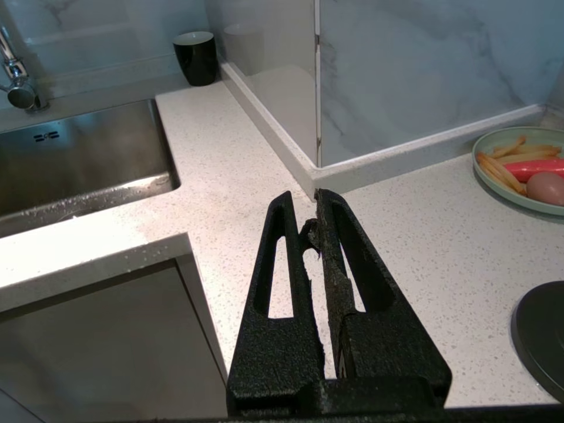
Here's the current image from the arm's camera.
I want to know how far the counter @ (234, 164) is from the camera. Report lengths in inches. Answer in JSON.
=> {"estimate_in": 24.5}
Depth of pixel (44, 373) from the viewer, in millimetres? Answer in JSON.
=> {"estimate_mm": 588}
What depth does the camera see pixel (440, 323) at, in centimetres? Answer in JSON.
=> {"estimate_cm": 37.6}
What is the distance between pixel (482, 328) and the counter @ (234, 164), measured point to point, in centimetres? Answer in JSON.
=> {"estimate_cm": 42.0}
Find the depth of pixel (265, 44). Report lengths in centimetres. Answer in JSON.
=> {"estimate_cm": 57.1}
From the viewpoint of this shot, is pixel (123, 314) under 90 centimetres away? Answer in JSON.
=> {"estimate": true}
